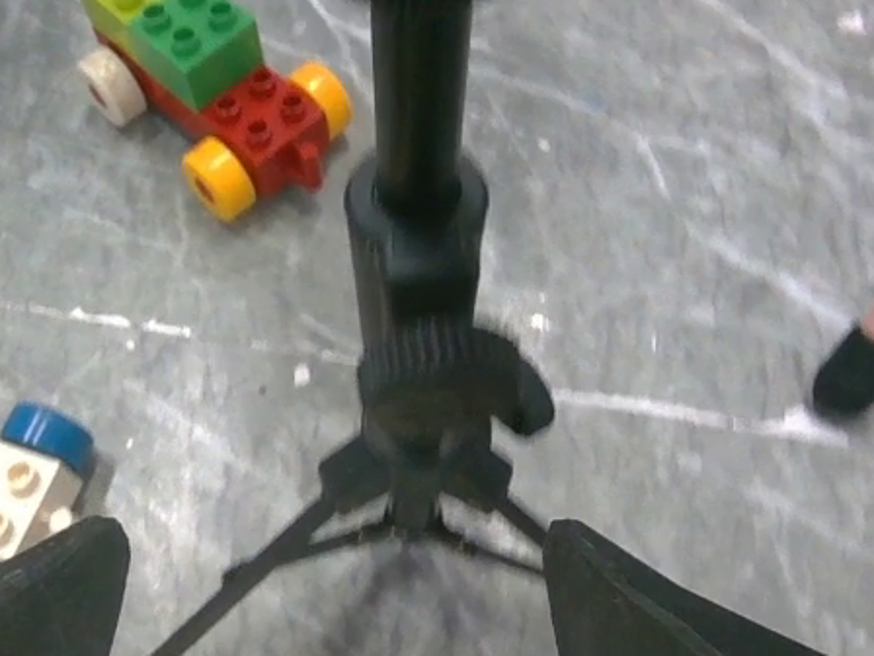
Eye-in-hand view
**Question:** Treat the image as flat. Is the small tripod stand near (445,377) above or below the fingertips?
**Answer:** above

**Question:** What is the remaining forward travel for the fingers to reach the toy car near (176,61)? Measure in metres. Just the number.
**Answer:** 0.193

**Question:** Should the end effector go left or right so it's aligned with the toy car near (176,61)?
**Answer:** left

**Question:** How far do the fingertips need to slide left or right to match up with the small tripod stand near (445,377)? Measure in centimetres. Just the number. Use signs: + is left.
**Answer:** -1.7

